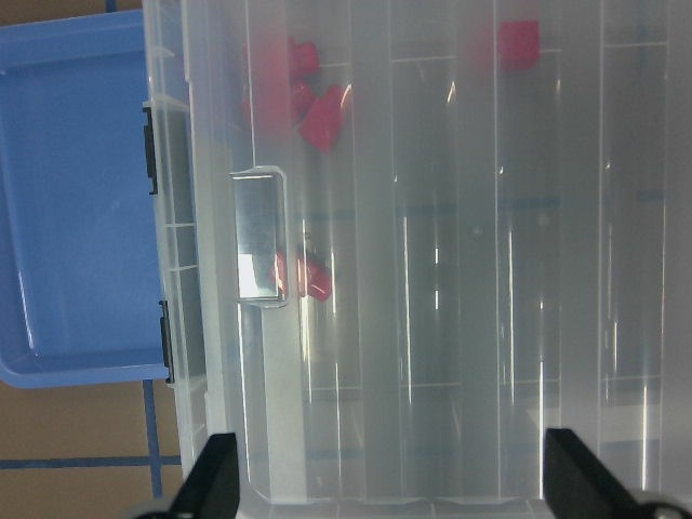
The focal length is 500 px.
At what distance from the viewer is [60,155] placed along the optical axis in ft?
1.560

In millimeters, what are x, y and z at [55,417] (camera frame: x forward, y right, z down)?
(503, -295, 158)

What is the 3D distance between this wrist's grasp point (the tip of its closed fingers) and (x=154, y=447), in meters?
0.419

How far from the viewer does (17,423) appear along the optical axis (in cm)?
50.6

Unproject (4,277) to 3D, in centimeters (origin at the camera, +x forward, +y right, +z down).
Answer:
(47.9, -33.0, 1.5)

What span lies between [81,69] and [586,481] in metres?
0.517

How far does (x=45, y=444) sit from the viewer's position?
50.7 centimetres

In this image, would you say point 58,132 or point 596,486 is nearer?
point 596,486

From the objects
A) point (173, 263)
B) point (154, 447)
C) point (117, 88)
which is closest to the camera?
point (173, 263)

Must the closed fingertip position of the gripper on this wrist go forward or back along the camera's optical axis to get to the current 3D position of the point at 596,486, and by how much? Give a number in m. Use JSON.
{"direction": "back", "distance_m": 0.046}

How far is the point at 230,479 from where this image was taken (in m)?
0.138

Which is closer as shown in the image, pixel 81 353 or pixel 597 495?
pixel 597 495

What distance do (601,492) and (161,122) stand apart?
283 mm

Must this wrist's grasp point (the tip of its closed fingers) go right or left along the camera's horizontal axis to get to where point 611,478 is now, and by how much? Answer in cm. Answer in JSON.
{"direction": "right", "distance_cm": 4.9}

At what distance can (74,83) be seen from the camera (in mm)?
468

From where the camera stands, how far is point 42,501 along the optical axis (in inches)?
20.26

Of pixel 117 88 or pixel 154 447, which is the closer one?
pixel 117 88

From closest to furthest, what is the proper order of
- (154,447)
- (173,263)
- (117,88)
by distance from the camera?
(173,263) → (117,88) → (154,447)

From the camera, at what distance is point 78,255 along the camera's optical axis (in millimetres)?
484

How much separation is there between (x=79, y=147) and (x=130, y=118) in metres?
0.057

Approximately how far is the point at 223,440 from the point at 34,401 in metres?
0.469

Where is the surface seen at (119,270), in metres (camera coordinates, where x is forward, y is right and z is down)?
(0.483, -0.221, 0.009)

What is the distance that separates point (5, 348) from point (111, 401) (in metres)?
0.109

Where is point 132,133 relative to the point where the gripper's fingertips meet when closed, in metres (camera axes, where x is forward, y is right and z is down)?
(0.310, -0.215, -0.177)

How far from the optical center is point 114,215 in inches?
18.83

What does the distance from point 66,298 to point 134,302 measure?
68 millimetres

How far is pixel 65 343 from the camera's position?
49.3cm
